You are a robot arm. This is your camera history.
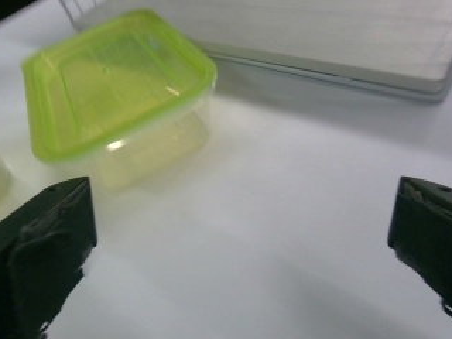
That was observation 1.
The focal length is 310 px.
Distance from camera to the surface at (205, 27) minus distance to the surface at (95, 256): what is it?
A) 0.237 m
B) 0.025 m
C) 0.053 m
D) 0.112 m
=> D
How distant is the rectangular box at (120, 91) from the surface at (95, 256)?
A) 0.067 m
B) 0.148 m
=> B
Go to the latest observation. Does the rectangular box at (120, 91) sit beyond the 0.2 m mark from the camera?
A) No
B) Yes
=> B
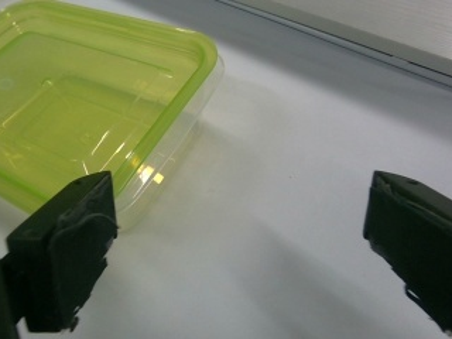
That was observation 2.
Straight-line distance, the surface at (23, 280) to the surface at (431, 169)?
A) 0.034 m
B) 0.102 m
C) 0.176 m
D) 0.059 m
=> C
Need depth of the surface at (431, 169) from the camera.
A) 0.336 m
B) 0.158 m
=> B
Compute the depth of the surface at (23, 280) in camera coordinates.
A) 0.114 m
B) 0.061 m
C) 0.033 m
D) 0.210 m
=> B
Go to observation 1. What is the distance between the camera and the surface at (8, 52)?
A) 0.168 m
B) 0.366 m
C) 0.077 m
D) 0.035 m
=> B
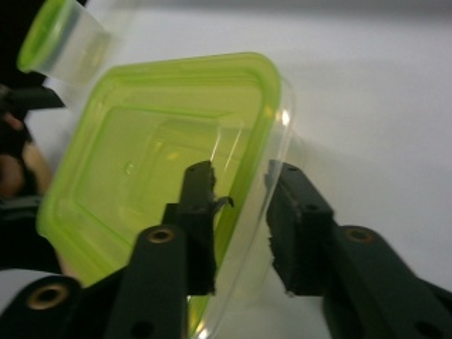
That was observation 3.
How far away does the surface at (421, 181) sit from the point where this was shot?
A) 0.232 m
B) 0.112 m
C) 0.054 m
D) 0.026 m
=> B
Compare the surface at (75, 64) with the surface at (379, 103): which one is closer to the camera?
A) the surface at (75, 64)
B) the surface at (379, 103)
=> B
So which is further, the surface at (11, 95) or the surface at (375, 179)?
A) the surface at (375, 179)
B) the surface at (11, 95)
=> B
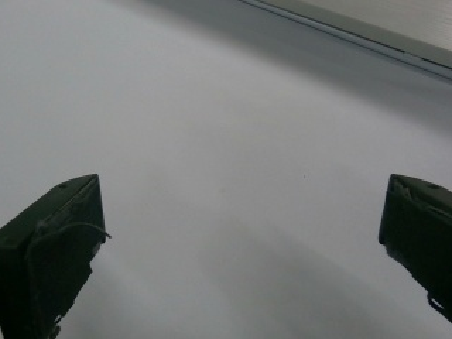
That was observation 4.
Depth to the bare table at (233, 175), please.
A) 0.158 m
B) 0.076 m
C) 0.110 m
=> A
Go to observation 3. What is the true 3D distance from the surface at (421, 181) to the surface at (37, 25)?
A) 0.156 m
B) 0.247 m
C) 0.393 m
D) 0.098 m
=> C
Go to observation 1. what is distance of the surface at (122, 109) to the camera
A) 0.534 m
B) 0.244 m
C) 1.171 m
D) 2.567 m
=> B
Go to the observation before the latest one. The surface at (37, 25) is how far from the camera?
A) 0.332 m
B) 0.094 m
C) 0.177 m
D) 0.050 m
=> A
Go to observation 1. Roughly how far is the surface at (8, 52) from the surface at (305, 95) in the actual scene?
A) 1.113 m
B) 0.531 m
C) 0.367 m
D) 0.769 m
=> C
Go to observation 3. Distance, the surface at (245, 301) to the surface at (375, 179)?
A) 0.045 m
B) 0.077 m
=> B
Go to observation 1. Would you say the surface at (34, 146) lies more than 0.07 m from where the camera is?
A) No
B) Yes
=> B
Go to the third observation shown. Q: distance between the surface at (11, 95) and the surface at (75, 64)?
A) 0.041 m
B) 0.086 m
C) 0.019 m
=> B
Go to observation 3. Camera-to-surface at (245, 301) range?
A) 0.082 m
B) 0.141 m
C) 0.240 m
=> B
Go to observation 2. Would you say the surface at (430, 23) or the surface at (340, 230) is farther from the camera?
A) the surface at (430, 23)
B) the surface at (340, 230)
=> A
